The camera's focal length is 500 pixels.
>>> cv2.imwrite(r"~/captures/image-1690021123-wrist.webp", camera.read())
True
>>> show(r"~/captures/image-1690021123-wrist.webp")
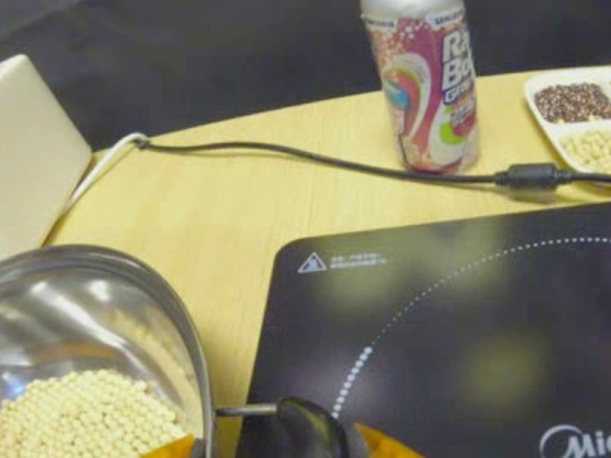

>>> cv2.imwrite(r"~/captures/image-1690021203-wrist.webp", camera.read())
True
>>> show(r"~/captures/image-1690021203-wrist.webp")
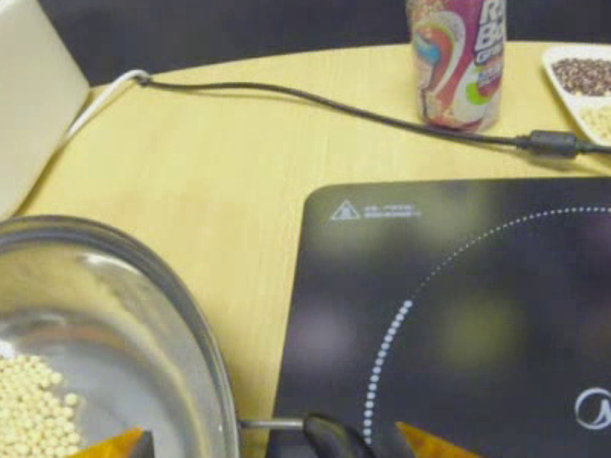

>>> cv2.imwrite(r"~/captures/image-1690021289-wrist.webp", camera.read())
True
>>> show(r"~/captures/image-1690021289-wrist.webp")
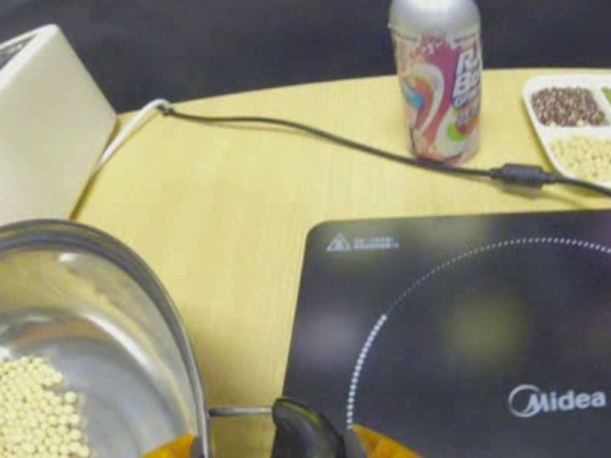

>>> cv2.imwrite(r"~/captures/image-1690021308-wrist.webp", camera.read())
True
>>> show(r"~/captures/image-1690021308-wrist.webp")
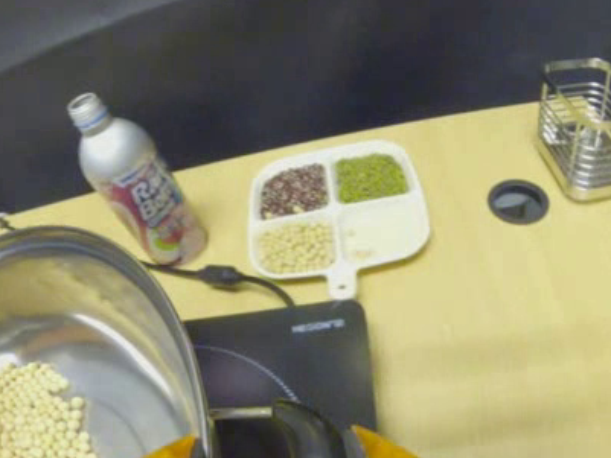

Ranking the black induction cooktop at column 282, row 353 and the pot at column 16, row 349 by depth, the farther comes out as the black induction cooktop.
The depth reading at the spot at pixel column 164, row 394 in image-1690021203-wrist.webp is 20.3 centimeters.
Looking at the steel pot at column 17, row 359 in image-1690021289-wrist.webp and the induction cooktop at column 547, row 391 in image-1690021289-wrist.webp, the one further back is the steel pot.
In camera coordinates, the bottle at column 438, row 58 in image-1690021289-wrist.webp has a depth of 31.3 centimeters.
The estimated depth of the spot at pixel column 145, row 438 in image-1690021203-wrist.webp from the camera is 12.9 centimeters.
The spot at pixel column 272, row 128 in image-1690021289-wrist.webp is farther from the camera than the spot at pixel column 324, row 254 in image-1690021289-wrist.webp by 19.1 centimeters.
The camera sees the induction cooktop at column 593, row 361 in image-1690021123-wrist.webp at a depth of 16.0 centimeters.
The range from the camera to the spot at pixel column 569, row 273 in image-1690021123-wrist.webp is 19.4 centimeters.
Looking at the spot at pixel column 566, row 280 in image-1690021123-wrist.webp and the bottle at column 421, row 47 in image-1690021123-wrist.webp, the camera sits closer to the spot at pixel column 566, row 280 in image-1690021123-wrist.webp.
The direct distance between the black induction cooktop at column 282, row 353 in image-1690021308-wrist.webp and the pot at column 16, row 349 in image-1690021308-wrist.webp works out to 16.6 centimeters.
